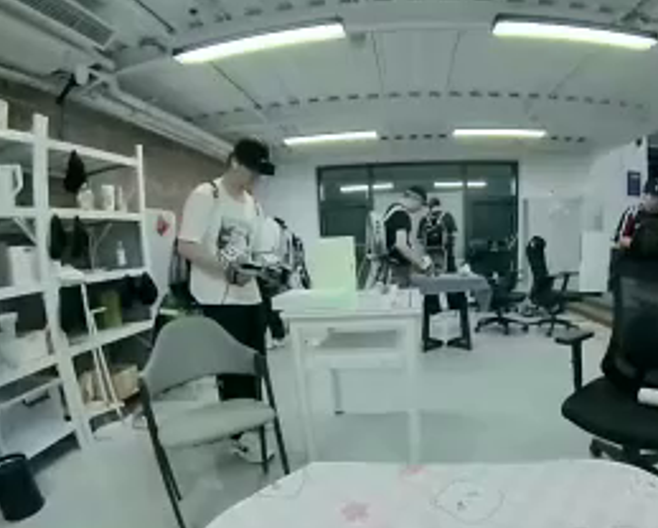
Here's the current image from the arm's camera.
What depth does the camera see the spot at pixel column 72, row 331 at, in metres? Tell me briefly.
=> Approximately 2.4m.
What depth does the camera see the spot at pixel column 227, row 252 at, in metres? Tell me briefly.
=> Approximately 1.9m.
What depth does the camera see the spot at pixel column 316, row 138 at, in metres? Tell me briefly.
=> Approximately 5.1m.
What depth does the camera see the spot at pixel column 351, row 412 at, in metres? Tell me briefly.
=> Approximately 2.3m.
What depth does the camera see the spot at pixel column 69, row 524 at, in metres? Tell me briefly.
=> Approximately 1.4m.
What depth does the camera see the spot at pixel column 440, row 92 at, in metres? Tell me briefly.
=> Approximately 4.3m.
what depth is the spot at pixel column 201, row 257 at
Report lengths in metres. Tell me briefly.
=> Its depth is about 1.9m.
